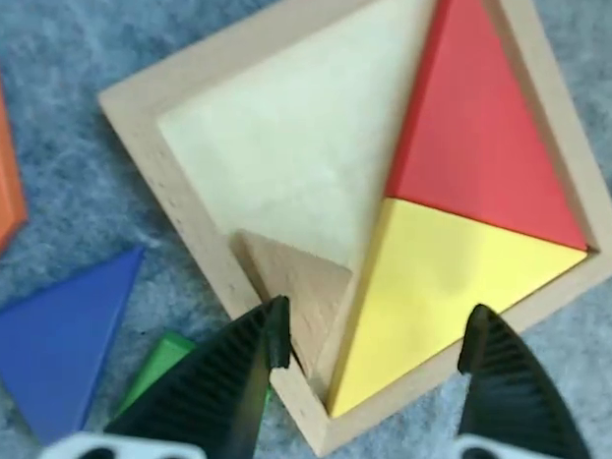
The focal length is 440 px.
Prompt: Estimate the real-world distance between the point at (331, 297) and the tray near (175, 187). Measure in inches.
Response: 2.1 inches

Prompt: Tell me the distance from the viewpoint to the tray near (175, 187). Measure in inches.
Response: 4.6 inches

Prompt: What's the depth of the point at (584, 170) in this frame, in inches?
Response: 5.4 inches

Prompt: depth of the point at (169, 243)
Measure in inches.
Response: 5.1 inches

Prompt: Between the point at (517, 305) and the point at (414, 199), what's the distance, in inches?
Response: 1.9 inches

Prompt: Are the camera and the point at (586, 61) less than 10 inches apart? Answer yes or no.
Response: yes

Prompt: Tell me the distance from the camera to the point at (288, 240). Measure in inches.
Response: 5.2 inches

